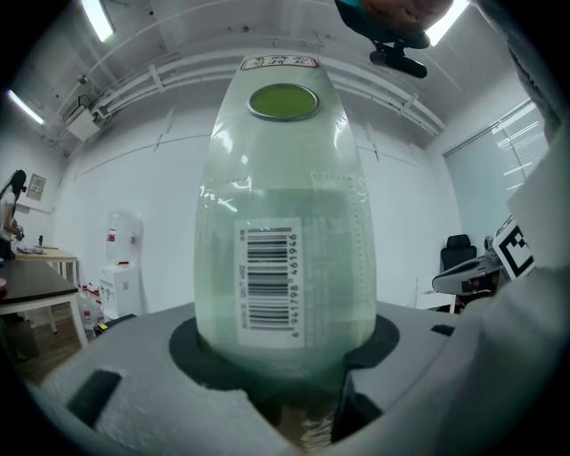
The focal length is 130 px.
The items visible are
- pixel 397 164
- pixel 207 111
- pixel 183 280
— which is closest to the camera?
pixel 183 280

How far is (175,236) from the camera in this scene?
3.034 ft

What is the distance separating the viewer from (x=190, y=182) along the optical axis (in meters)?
1.001

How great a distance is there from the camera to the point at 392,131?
1436 millimetres

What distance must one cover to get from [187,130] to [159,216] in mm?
973

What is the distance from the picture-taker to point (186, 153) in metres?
1.035

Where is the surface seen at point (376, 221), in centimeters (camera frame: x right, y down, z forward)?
(86.3, -5.5, 113.4)

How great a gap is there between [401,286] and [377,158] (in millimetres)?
1421

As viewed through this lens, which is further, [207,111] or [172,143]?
[207,111]

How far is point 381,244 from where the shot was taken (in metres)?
1.108

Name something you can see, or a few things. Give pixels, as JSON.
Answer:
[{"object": "white barcode label", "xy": [268, 280]}]

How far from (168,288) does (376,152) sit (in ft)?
8.210

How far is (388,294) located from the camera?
104.8 cm

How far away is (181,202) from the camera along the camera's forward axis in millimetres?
968

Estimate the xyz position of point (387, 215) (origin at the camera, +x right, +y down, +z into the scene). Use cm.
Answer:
(103.6, -12.2, 116.4)

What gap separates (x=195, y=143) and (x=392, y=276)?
2348 millimetres

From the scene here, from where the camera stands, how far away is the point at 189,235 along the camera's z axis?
3.090 feet

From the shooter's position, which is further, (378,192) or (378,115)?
(378,115)
